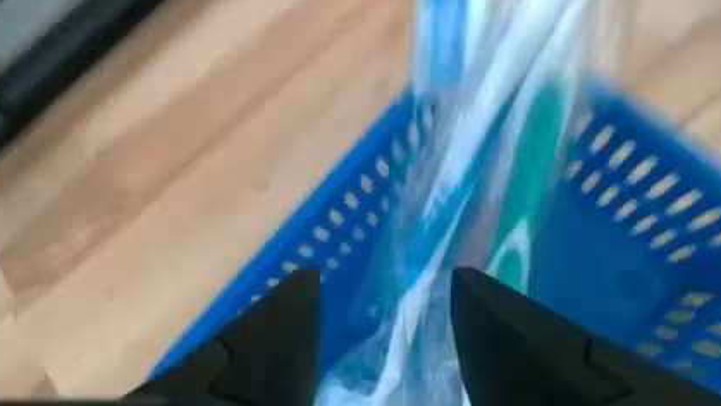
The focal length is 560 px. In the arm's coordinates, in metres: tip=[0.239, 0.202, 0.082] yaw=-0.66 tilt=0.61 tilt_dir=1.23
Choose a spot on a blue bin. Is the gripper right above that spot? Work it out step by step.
Blue bin: at (680, 265)
Where the gripper would land: (411, 304)
Offset right in the picture ≈ 0.081 m
Offset up in the picture ≈ 0.012 m
Picture right, in the arm's axes = (cos(yaw), sin(yaw)) = (cos(-0.66), sin(-0.66)) = (0.790, -0.613)
Picture up, in the arm's axes = (-sin(yaw), cos(yaw)) = (0.613, 0.790)
Move = offset right × picture right + offset up × picture up = 0.081 × (0.790, -0.613) + 0.012 × (0.613, 0.790) = (0.071, -0.040) m
Target = tip + move = (0.239, 0.202) + (0.071, -0.040) = (0.310, 0.162) m
Length of the move = √(0.071² + (-0.040)²) = 0.081 m
Lined up (within 0.02 m)? 0.081 ≥ 0.02, so no
